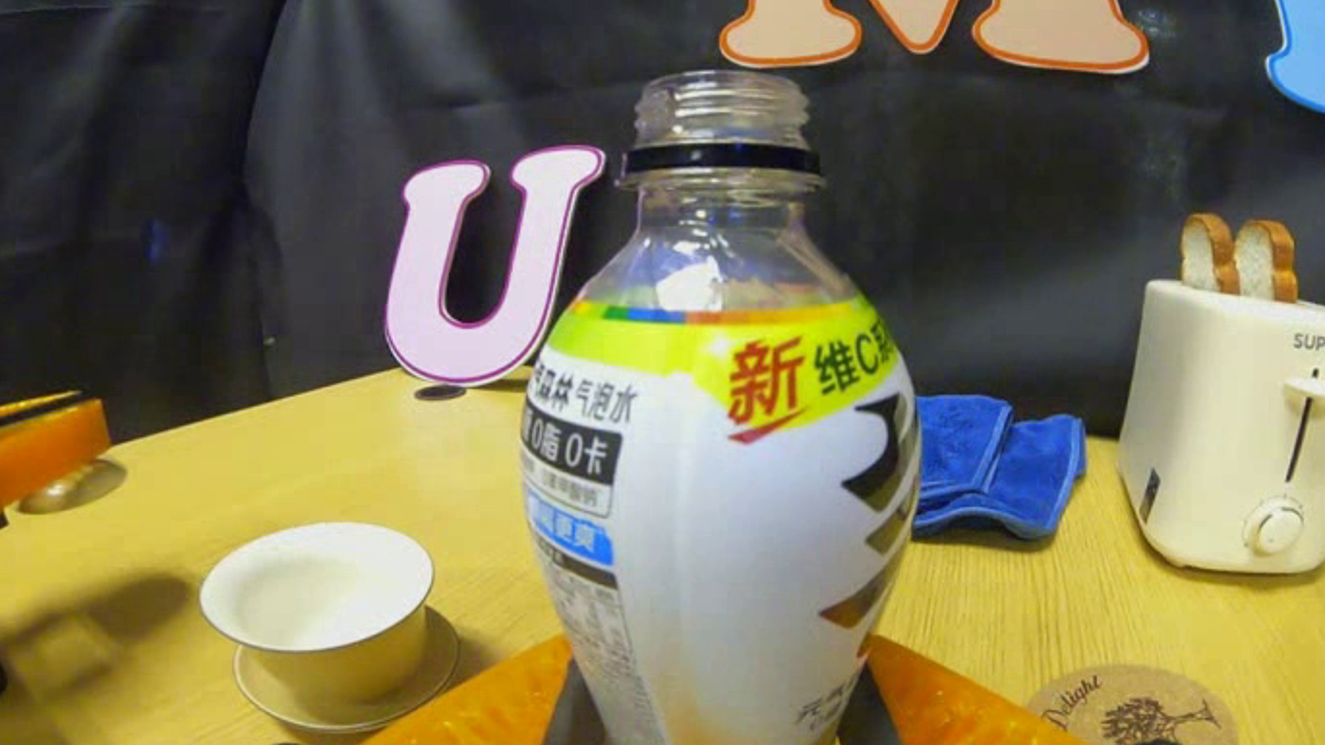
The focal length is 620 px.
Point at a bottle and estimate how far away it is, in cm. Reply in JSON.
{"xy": [722, 395], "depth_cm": 7.7}
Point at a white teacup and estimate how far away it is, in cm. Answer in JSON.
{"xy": [318, 595], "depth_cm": 19.0}
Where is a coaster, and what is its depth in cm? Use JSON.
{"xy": [362, 715], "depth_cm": 16.4}
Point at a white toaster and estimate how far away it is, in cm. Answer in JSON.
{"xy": [1256, 372], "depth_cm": 25.1}
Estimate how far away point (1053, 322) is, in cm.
55.7
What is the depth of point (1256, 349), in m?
0.249
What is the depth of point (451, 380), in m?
0.721
